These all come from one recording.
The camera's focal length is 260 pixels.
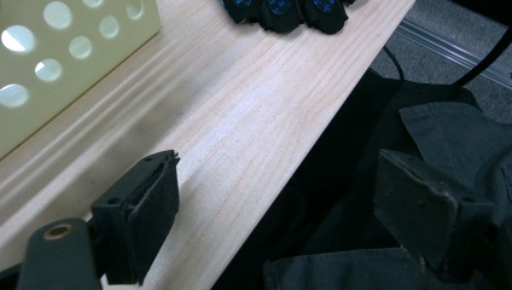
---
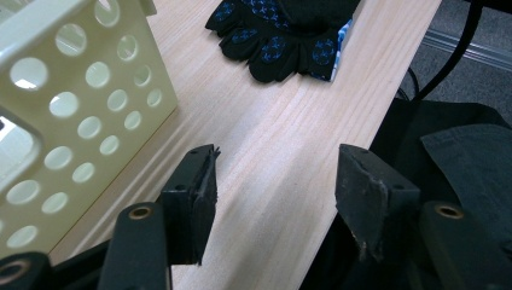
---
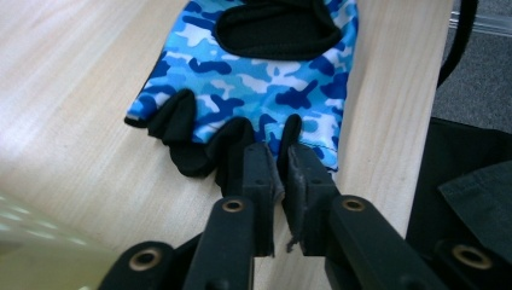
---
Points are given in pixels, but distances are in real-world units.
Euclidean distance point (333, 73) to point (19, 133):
17.2 centimetres
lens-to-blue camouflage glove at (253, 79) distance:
9.7 centimetres
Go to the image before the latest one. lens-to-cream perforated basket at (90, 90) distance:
9.3 centimetres
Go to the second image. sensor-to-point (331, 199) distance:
12.5 centimetres
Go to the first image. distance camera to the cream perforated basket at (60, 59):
10.2 centimetres
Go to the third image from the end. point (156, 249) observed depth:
7.5 centimetres
